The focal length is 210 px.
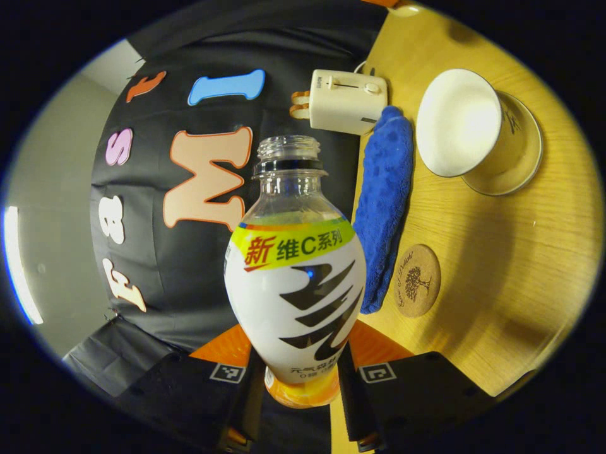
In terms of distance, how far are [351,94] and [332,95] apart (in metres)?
0.040

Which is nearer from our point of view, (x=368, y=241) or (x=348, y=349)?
(x=348, y=349)

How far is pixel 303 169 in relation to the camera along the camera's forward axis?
8.1cm

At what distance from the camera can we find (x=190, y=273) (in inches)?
28.34

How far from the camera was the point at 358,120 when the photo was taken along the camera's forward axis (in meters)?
0.440

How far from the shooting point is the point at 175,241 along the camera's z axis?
67.9 cm

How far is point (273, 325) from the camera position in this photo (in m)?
0.067

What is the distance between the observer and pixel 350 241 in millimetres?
78

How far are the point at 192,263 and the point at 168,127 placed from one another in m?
0.620

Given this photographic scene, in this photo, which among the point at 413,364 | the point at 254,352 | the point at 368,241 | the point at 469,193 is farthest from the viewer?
the point at 368,241

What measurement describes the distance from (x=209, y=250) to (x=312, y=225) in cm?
72.3

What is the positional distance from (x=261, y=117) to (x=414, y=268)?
0.655 meters

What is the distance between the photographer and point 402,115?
296 mm

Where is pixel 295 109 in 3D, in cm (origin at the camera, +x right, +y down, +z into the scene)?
(-2.2, -35.7, 45.7)

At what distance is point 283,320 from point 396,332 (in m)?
0.291

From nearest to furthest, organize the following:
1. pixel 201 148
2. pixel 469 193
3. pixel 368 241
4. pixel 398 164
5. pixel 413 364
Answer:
pixel 413 364 < pixel 469 193 < pixel 398 164 < pixel 368 241 < pixel 201 148

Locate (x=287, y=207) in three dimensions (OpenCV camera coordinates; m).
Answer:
(-0.006, -0.009, 0.080)

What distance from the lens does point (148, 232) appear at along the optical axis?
66.4 centimetres

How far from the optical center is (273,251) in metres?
0.067

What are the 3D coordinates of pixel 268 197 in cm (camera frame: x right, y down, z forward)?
(-1.5, -1.5, 8.7)

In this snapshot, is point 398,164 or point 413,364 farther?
point 398,164

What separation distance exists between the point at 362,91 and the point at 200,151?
54.5cm

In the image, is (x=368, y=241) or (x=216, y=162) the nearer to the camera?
(x=368, y=241)
